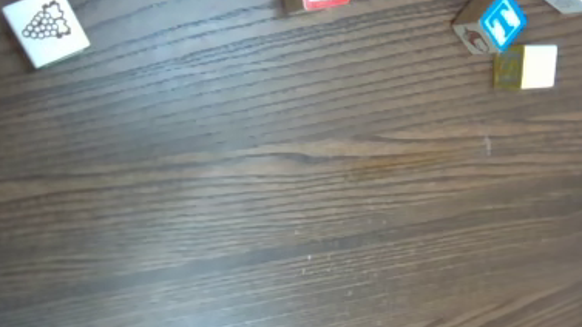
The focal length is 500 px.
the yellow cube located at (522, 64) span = 42 mm
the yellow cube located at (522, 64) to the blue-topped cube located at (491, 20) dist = 42 mm
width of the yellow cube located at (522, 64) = 30 mm
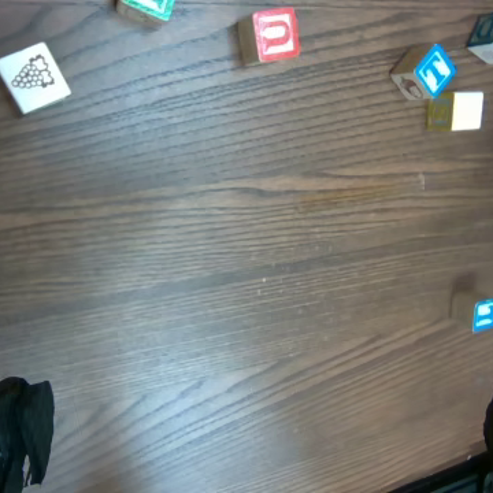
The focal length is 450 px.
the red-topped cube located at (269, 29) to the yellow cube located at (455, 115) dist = 173 mm
